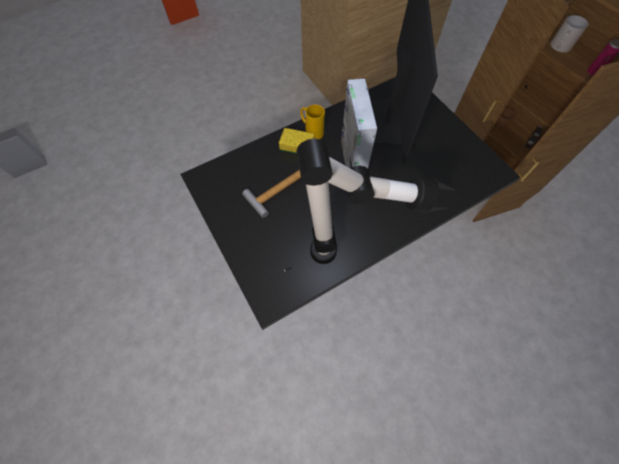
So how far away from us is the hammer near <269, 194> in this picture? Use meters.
The range from the camera to the hammer near <269, 194> is 1.17 m.
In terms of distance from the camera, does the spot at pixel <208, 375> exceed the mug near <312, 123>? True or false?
True.
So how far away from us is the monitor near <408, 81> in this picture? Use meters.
The depth of the monitor near <408, 81> is 1.11 m.
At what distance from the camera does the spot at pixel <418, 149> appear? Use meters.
The estimated depth of the spot at pixel <418, 149> from the camera is 1.28 m.
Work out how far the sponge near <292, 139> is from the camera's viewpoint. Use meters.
The distance from the camera to the sponge near <292, 139> comes out to 1.25 m.
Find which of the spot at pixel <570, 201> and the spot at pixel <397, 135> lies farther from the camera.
Checking the spot at pixel <570, 201> against the spot at pixel <397, 135>, the farther from the camera turns out to be the spot at pixel <570, 201>.
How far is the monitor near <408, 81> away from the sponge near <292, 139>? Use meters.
The Euclidean distance from the monitor near <408, 81> to the sponge near <292, 139> measures 0.42 m.
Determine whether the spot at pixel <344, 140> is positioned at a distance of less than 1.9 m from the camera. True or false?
True.
